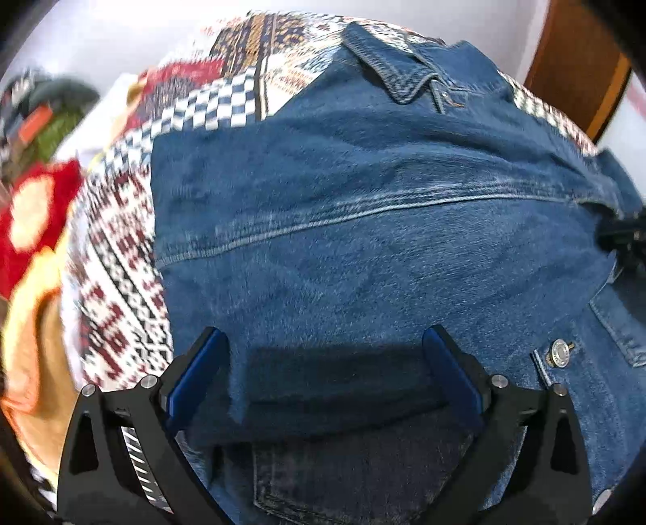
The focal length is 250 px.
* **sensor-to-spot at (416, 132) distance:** 15 cm.
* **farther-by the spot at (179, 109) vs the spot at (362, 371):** 11 cm.
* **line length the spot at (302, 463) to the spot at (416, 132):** 21 cm.
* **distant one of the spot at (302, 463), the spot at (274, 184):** The spot at (274, 184).
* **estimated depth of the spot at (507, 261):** 11 cm.
